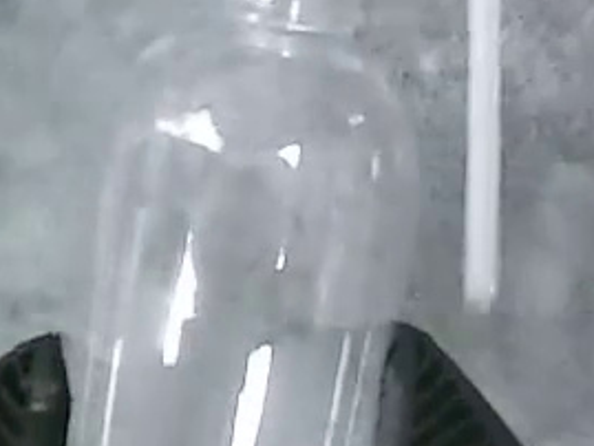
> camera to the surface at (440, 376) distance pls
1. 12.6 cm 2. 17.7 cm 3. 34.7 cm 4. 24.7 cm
1.
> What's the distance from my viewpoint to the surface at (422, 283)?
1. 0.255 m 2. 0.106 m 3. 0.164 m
3.
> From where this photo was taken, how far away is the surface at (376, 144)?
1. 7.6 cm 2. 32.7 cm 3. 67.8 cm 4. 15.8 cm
4.
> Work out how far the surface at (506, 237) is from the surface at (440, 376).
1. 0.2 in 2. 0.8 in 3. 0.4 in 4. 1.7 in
4.
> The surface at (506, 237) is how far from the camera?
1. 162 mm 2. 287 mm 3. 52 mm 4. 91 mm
1.
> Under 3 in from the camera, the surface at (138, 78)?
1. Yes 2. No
2.
